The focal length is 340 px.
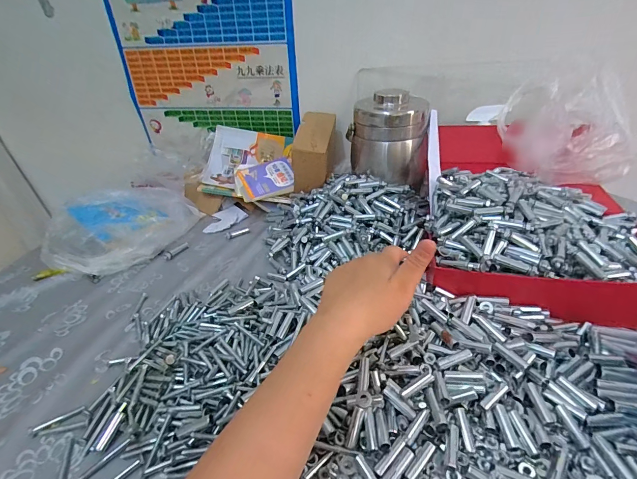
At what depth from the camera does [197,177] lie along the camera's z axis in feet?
2.580

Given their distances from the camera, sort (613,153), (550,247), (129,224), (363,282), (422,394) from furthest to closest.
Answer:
(129,224) > (613,153) > (550,247) > (422,394) > (363,282)

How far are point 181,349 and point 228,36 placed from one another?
2.383 feet

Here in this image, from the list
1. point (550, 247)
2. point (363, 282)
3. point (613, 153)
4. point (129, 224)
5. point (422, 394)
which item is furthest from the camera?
point (129, 224)

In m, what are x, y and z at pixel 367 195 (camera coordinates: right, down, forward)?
(0.096, -0.086, 0.658)

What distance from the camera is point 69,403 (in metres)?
0.409

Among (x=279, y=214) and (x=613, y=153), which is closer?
(x=613, y=153)

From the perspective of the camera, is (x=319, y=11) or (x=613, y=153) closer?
(x=613, y=153)

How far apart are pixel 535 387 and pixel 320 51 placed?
0.770m

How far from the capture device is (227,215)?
30.54 inches

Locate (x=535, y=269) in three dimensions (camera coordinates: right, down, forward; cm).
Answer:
(27.5, 3.8, 42.8)

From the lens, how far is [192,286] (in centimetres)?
58.2

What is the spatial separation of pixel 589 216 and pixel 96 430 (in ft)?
2.360

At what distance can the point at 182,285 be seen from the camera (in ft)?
1.929

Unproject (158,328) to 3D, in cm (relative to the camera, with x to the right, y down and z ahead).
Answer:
(-23.3, 13.0, 49.2)

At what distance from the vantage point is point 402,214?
621 mm

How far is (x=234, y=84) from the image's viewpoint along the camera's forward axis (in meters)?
0.858

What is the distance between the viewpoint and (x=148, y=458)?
0.351 metres

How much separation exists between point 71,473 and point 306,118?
712 millimetres

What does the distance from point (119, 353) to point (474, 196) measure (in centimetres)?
57.9

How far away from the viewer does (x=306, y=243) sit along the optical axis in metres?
0.621

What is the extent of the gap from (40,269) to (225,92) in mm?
575

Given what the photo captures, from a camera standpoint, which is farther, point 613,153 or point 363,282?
point 613,153
